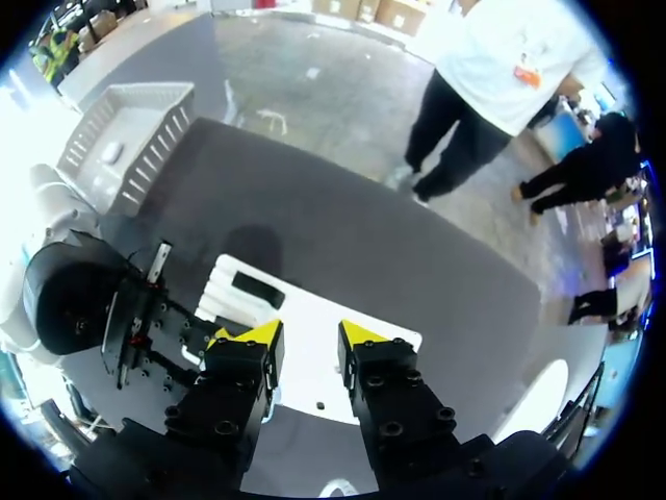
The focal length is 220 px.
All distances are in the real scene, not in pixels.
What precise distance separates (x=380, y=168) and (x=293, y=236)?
1.030m

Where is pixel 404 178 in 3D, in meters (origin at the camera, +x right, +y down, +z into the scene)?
(0.457, -0.352, 1.106)

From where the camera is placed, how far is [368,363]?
75 millimetres

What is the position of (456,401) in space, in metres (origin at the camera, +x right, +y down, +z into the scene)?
(0.231, 0.269, 0.247)

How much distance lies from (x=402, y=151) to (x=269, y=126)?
31.75 inches

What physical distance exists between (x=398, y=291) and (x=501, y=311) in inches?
9.04

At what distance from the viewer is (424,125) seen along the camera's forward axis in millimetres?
631

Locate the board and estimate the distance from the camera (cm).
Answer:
[309, 359], 24.5 cm

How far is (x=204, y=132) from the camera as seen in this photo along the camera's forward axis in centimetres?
29.6

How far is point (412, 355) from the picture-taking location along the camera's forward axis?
0.075 meters

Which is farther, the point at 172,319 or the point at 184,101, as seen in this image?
the point at 184,101

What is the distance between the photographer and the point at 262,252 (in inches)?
10.65

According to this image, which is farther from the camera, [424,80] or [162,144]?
[424,80]

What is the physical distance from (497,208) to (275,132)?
1.557 meters

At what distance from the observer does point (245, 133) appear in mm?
302

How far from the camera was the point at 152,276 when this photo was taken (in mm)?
117

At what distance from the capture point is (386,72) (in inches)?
53.41

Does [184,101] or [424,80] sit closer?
[184,101]
